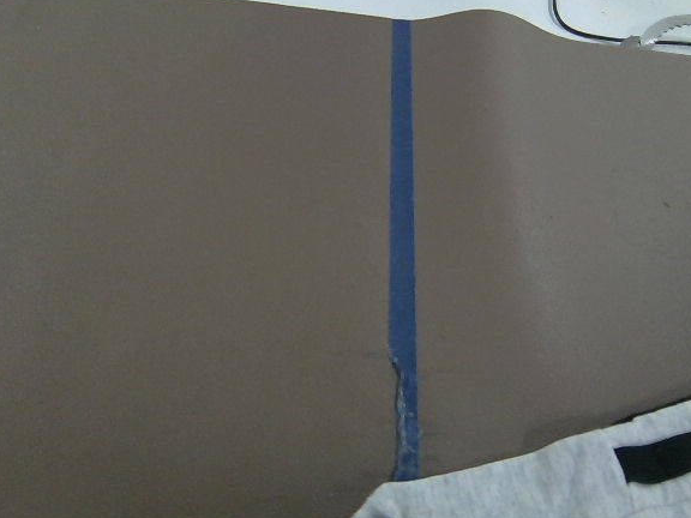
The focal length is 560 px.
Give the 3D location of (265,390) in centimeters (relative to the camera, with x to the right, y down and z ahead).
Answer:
(-2.6, 4.3, 18.5)

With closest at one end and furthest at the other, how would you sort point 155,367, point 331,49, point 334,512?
point 334,512
point 155,367
point 331,49

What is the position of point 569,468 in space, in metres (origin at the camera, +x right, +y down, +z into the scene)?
(0.071, 0.066, 0.174)

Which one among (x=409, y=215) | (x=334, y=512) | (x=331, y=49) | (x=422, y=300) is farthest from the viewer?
(x=331, y=49)

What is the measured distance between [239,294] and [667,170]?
0.206 metres

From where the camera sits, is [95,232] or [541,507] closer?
[541,507]

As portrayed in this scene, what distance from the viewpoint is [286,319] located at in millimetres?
200

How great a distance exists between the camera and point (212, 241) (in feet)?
0.708

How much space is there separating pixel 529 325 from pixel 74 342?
0.160 meters

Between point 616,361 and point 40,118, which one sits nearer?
point 616,361

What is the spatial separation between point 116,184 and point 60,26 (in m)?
0.110

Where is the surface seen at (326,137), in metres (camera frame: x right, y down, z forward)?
(-0.008, -0.055, 0.252)

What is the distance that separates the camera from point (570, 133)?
26.7 centimetres

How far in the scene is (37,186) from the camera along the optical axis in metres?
0.223

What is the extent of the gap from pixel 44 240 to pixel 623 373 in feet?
0.713

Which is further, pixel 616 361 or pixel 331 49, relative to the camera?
pixel 331 49

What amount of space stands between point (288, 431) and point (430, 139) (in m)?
0.146

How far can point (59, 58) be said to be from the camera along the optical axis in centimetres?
26.6

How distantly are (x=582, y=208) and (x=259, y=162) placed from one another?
0.464ft

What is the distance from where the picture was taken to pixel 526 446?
0.594 ft

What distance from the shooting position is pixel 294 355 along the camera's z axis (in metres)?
0.192

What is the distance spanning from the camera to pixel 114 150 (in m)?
0.237

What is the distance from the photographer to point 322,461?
17.4 cm
